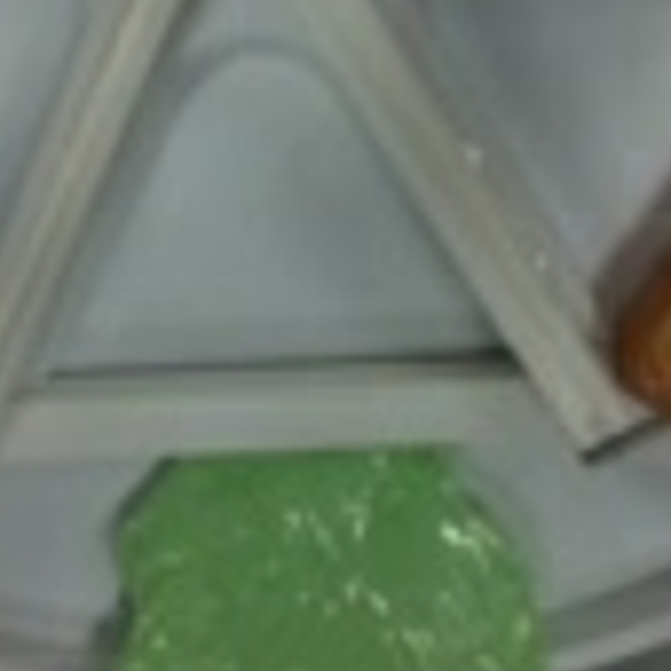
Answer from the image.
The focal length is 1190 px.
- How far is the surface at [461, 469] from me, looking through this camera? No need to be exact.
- Roughly 0.19m
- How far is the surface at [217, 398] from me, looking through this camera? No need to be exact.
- Roughly 0.17m
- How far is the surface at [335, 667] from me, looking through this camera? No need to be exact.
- Roughly 0.19m
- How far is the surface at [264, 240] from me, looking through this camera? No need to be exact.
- Roughly 0.17m
